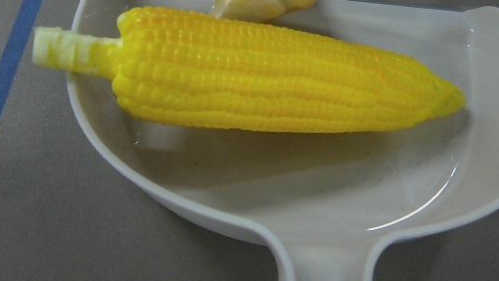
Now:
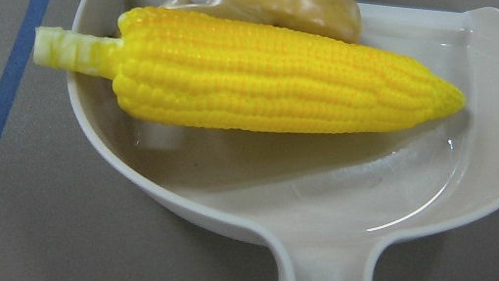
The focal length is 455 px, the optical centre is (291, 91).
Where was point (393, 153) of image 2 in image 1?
[394, 152]
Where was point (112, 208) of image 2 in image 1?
[107, 207]
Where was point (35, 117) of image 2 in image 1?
[29, 114]
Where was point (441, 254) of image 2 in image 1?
[441, 253]
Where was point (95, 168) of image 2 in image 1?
[90, 167]
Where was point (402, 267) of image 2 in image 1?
[401, 267]
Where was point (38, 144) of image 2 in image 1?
[32, 142]
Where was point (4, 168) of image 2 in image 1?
out of view
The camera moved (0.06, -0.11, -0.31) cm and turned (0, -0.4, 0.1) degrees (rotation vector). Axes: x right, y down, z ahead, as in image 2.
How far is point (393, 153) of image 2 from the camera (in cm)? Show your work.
Match in image 1: (394, 152)
Lens distortion: small
Without the rotation = (394, 152) rotated by (0, 0.4, -0.1) degrees = (397, 152)
Disparity in x = 397 - 393 = 4 px, too small to triangulate
Estimated depth ≈ 25.0 cm
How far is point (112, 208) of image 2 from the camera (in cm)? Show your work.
Match in image 1: (107, 207)
Lens distortion: small
Without the rotation = (107, 207) rotated by (0, 0.4, -0.1) degrees = (111, 207)
Disparity in x = 111 - 112 = -1 px, too small to triangulate
Estimated depth ≈ 22.0 cm
